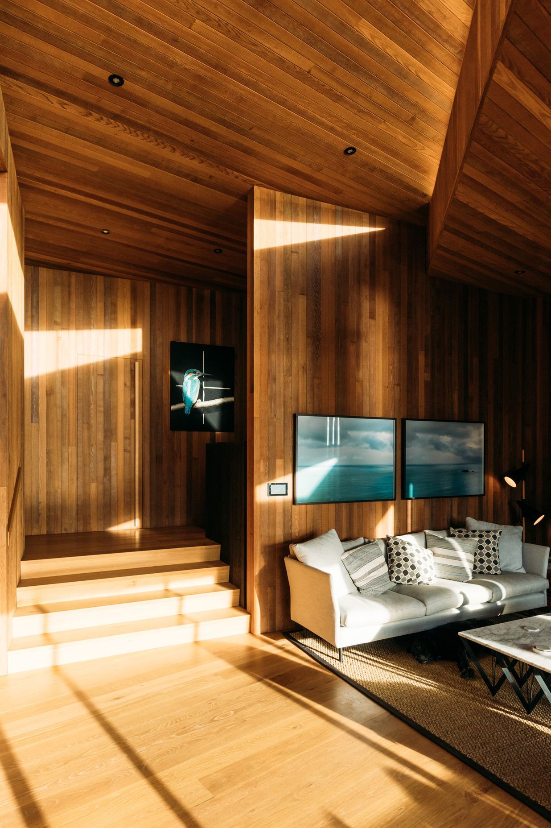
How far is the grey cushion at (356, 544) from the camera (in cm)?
442.2
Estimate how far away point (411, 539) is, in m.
4.844
